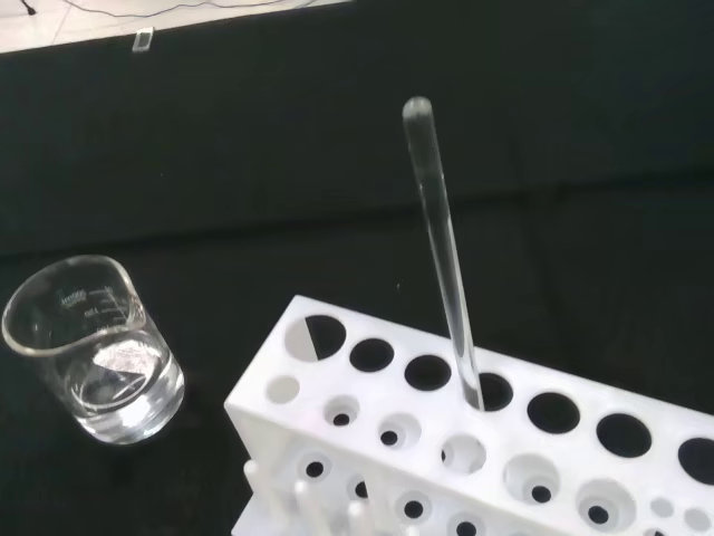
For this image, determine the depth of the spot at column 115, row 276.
0.379 meters
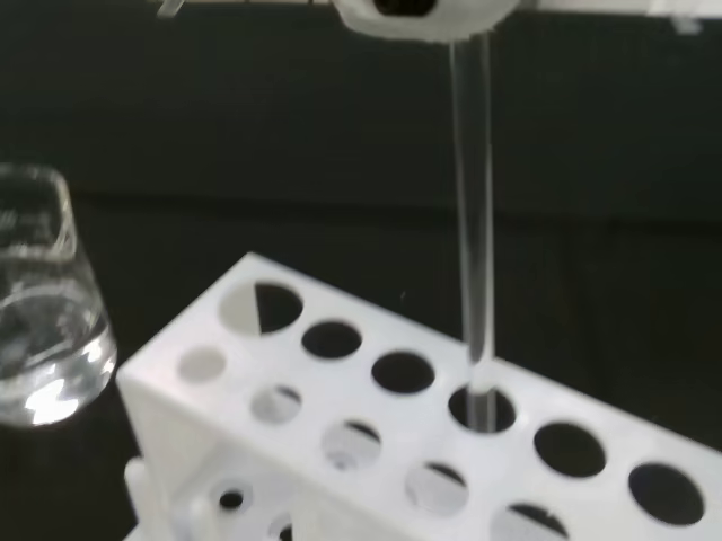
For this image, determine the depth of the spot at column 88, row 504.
0.290 meters
